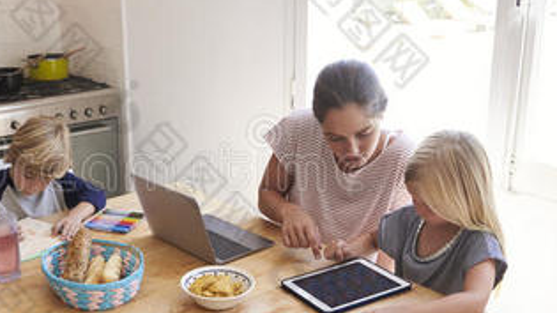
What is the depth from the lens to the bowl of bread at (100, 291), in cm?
157.3
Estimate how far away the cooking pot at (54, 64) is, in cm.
368.8
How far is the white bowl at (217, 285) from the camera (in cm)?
157.5
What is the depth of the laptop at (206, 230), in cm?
182.9
